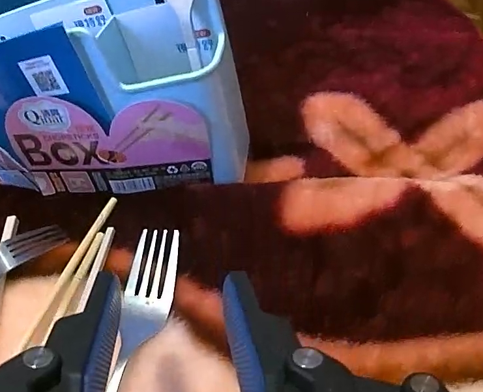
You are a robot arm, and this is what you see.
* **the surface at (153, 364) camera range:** 15.5 cm
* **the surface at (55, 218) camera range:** 22.2 cm
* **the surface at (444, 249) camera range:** 17.0 cm
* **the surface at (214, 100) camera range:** 19.1 cm
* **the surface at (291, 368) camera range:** 8.0 cm
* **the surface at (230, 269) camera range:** 18.3 cm
